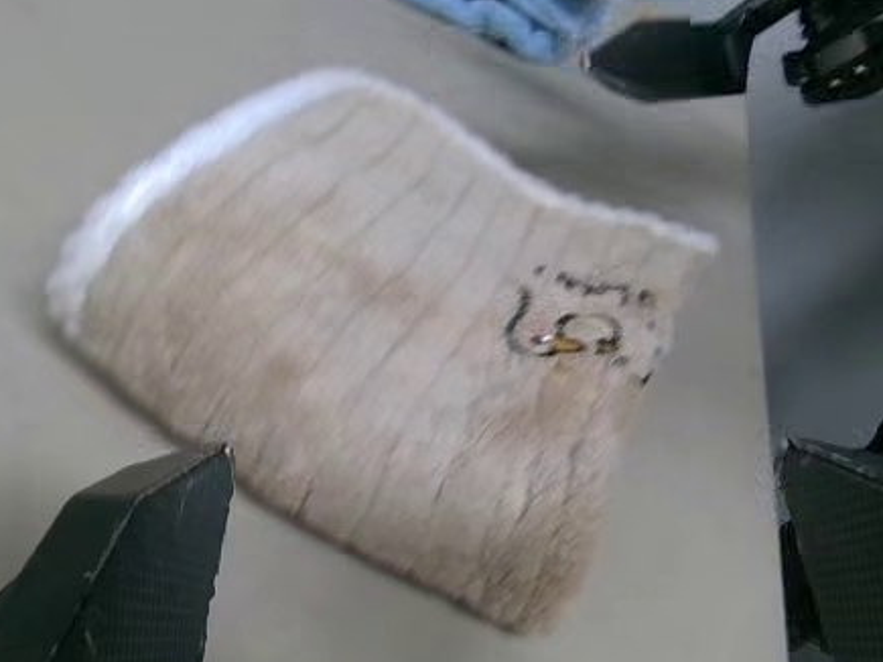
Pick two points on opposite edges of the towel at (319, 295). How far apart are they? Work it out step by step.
Real size: about 13.0 cm
Opposite edges: (107, 194), (618, 439)
Size in the image = sqrt((618 - 107)^2 + (439 - 194)^2) = 567 px
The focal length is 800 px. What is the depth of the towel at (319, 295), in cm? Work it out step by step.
Depth = focal length * real size / size in the image = 800 * 13.0 / 567 = 18.3 cm
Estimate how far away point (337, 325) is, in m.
0.18
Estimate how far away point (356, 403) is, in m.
0.17
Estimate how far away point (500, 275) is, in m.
0.21
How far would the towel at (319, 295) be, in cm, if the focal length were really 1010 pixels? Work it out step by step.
Depth = focal length * real size / size in the image = 1010 * 13.0 / 567 = 23.2 cm
